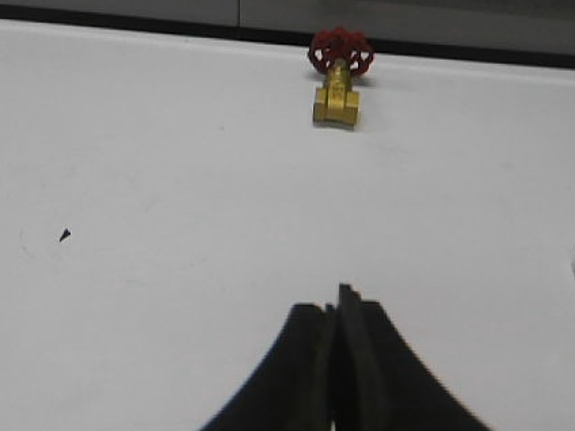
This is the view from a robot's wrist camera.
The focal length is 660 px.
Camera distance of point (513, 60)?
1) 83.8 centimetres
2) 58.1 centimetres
2) 58.1 centimetres
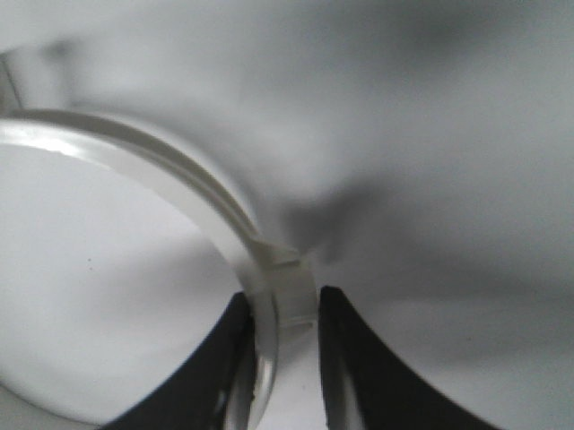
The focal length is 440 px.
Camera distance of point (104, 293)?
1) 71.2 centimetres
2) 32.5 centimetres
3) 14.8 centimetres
3) 14.8 centimetres
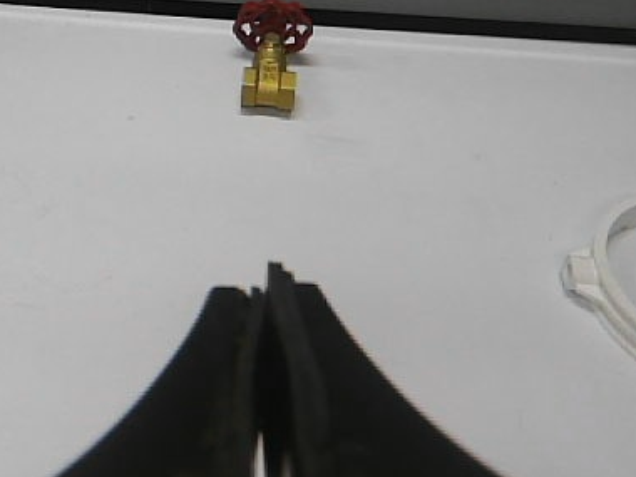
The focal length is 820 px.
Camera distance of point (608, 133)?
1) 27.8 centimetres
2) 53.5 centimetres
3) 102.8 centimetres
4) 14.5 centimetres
2) 53.5 centimetres
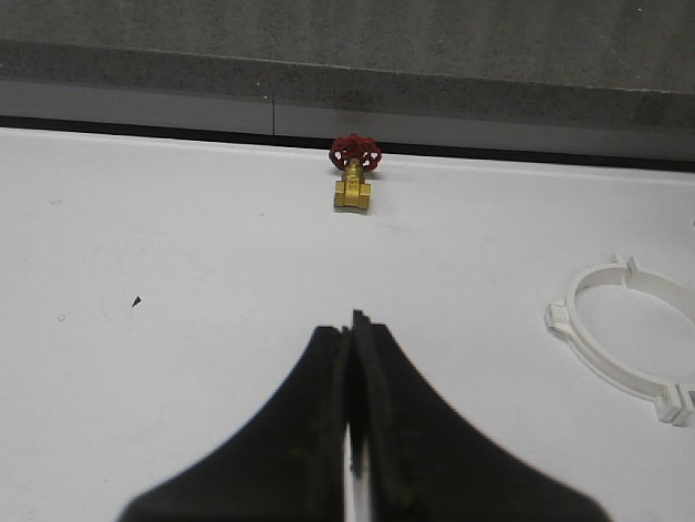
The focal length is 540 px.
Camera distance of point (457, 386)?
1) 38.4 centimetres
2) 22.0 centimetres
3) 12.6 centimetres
1) 38.4 centimetres
